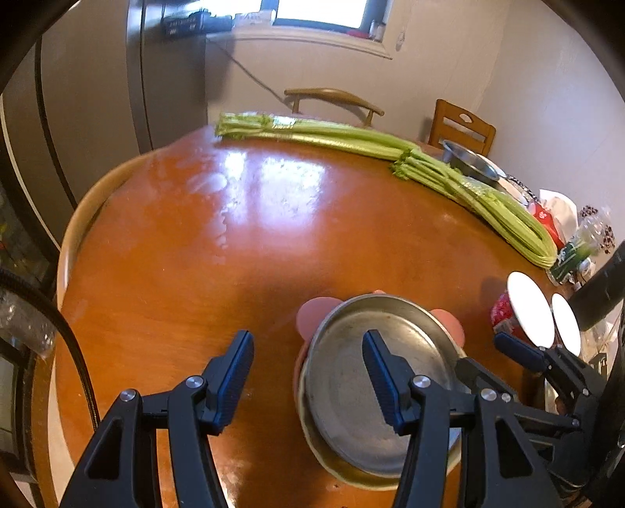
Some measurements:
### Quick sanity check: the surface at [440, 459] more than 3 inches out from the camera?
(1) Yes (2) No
2

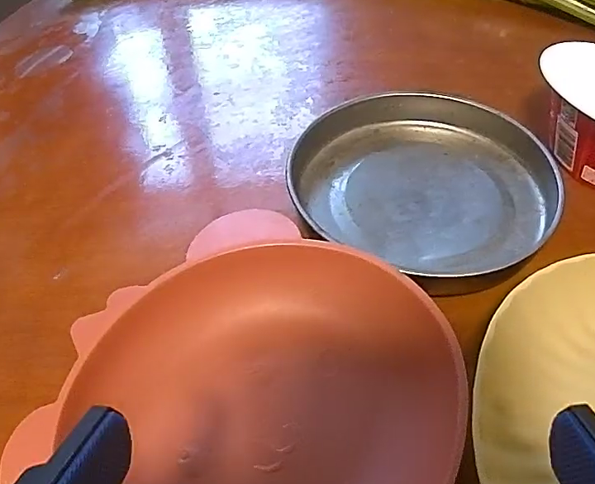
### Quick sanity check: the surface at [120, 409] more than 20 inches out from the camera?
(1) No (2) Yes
1

